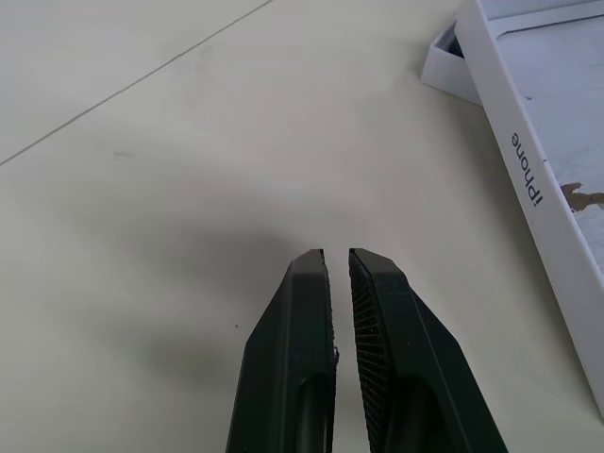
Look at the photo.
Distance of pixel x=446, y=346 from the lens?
6.3 centimetres, roughly.
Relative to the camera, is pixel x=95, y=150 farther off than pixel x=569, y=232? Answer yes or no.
yes
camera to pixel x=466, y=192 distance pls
Its depth is about 15.8 centimetres.
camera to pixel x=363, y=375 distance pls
7.7 centimetres from the camera.
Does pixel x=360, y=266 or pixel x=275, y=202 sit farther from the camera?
Pixel x=275, y=202 sits farther back.
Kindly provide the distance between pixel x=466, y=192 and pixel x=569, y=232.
~4.7 centimetres
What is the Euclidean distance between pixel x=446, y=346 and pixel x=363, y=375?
Best guess: 2.1 centimetres.
